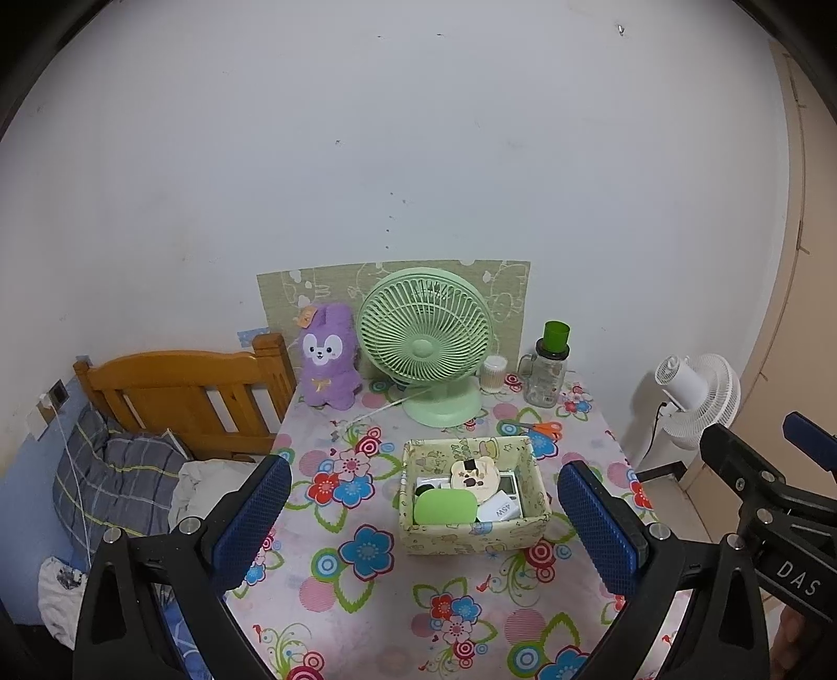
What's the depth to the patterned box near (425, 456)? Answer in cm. 49.2 centimeters
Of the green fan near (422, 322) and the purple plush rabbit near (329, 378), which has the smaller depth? the green fan
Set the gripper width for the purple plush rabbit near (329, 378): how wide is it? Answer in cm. 11.2 centimeters
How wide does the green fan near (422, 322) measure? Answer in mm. 208 millimeters
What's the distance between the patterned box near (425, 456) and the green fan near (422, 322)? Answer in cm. 20.8 centimeters
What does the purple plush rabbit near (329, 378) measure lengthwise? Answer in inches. 8.6 inches
